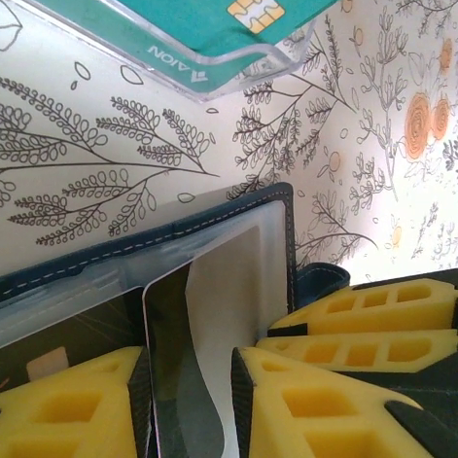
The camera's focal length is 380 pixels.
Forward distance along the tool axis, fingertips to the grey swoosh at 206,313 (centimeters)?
2.4
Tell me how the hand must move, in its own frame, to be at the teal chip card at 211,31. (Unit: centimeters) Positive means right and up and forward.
(0.4, 7.4, 2.7)
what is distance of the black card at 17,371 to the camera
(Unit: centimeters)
7.8
